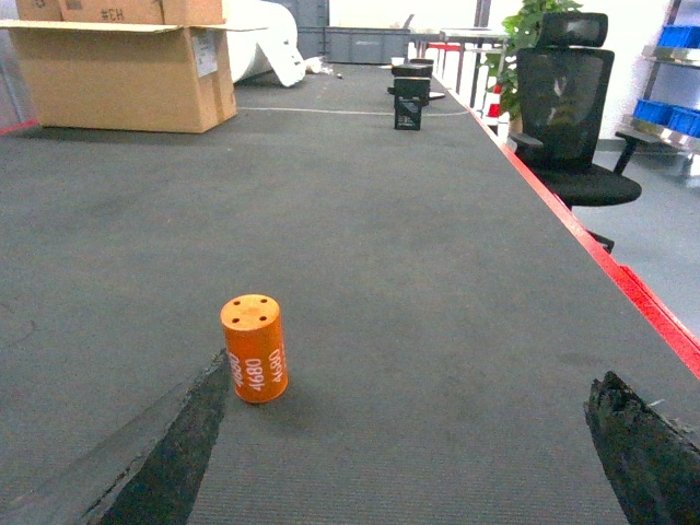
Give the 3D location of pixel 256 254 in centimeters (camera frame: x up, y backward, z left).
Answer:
(2.4, -59.0, 13.5)

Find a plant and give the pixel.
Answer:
(525, 33)

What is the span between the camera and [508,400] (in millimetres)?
373

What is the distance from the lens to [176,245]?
1.985 ft

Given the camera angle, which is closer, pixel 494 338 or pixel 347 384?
pixel 347 384

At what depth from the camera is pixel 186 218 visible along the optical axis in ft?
2.267

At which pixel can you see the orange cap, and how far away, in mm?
(254, 348), 330 mm

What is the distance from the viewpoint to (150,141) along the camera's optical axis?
1.070m

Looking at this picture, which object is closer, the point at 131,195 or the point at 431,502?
the point at 431,502

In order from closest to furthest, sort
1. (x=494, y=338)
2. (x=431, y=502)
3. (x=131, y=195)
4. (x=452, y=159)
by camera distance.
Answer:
1. (x=431, y=502)
2. (x=494, y=338)
3. (x=131, y=195)
4. (x=452, y=159)

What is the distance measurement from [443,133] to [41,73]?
40.70 inches

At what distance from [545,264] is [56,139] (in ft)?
3.728

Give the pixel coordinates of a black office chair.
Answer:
[569, 111]

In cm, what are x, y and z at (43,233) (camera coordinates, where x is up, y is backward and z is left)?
(5.7, -63.3, 45.4)

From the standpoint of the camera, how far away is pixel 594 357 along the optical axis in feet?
1.398

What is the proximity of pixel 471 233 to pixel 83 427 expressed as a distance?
53.8 cm

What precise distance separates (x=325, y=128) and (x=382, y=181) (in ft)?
1.434

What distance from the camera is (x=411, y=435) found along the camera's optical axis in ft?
1.114

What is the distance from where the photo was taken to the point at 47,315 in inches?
18.09

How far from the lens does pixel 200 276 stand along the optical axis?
1.760ft
